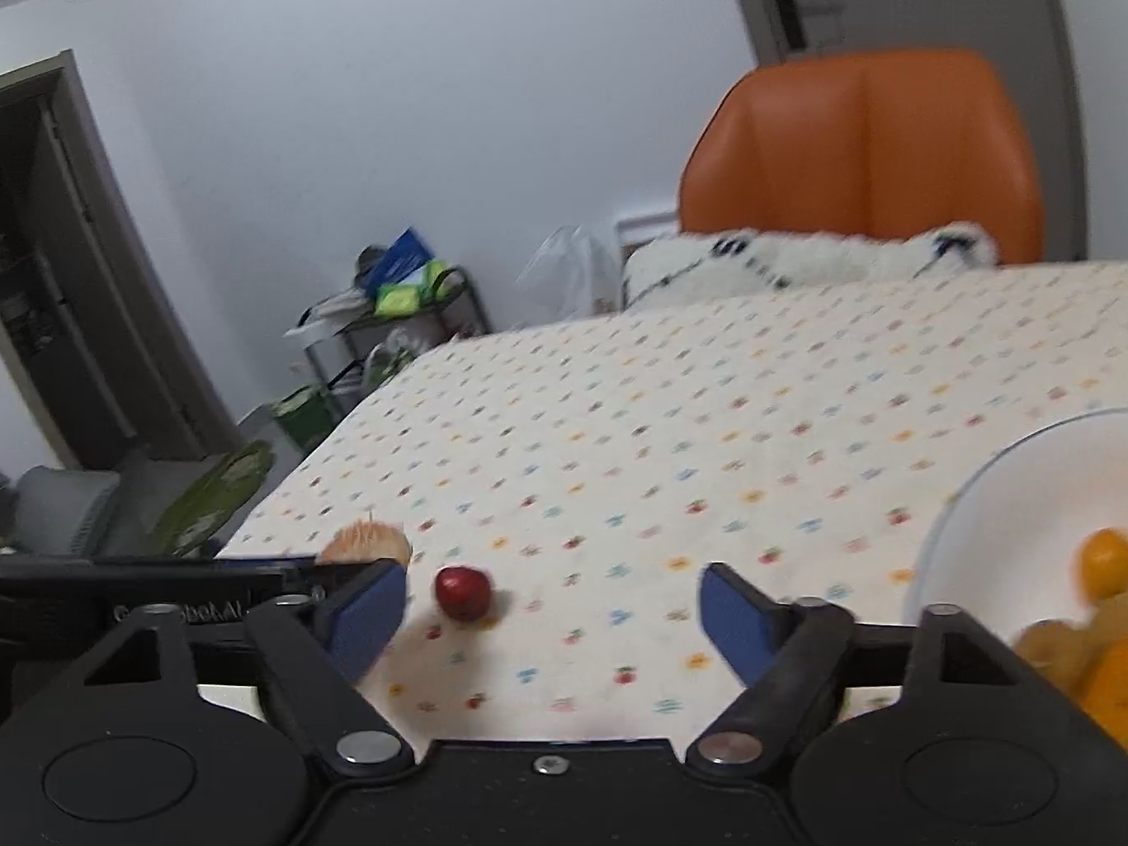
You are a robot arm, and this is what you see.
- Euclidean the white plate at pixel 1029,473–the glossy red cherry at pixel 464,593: 21.9 centimeters
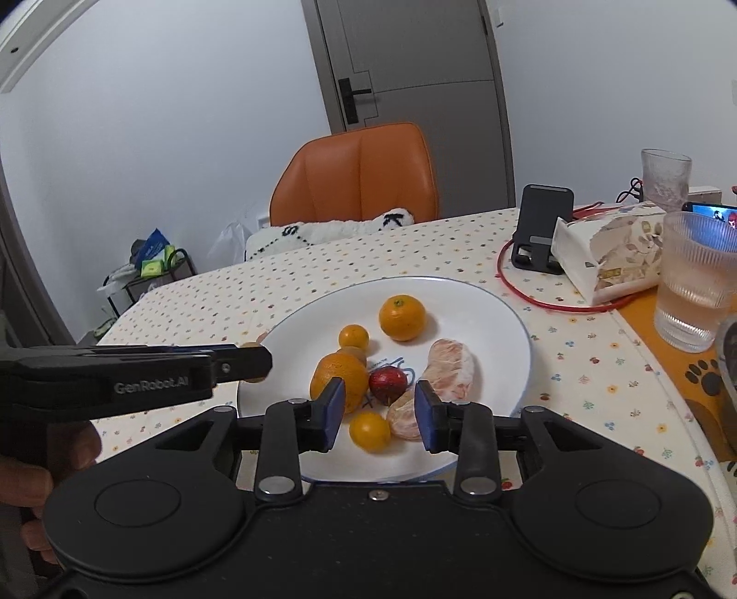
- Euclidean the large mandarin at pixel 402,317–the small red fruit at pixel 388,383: 6.7 centimeters
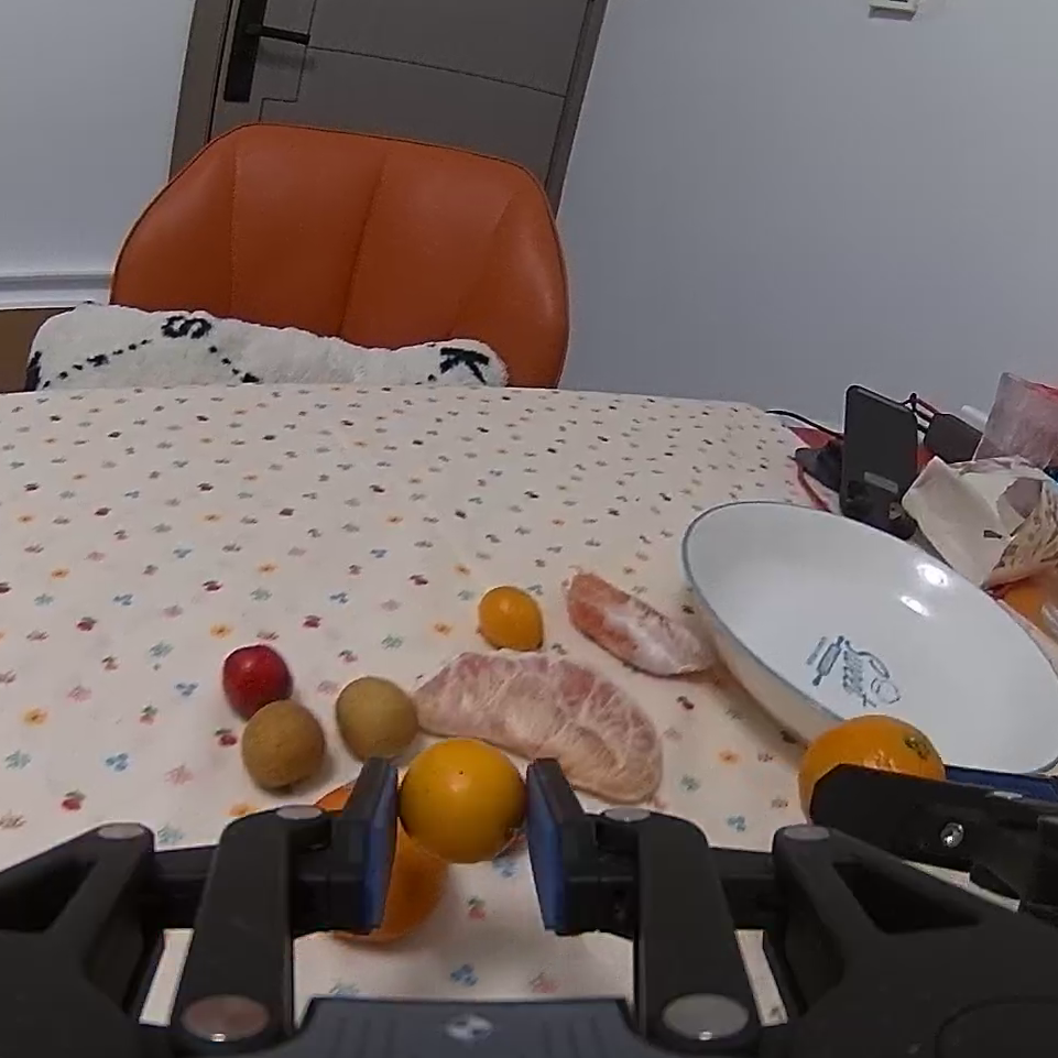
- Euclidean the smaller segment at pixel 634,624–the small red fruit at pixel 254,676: 15.6 centimeters
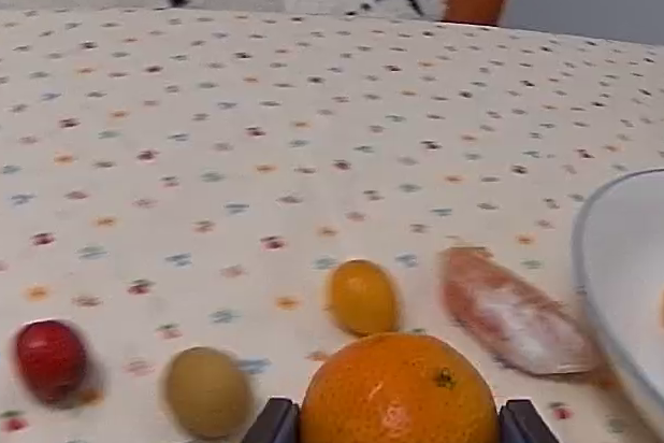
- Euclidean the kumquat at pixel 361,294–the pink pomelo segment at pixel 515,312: 5.4 centimeters
